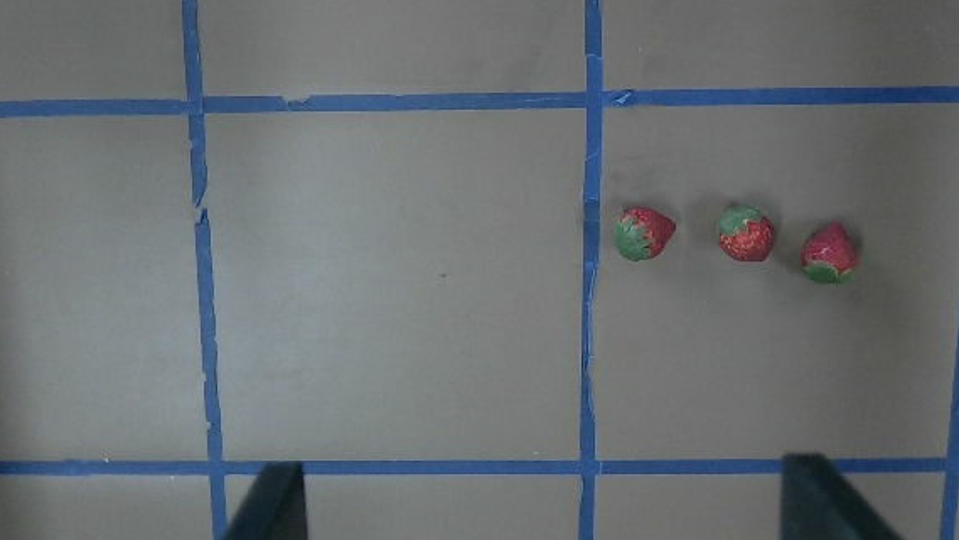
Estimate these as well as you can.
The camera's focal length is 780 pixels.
Question: Give the along-axis distance from the fingertip plane to the red strawberry at column 744, row 230. [centimetres]
Answer: 29.9 centimeters

Question: left/right + up/down from the gripper axis to the red strawberry at column 744, row 230
[centimetres]
Answer: 13.8 centimeters right, then 0.6 centimeters up

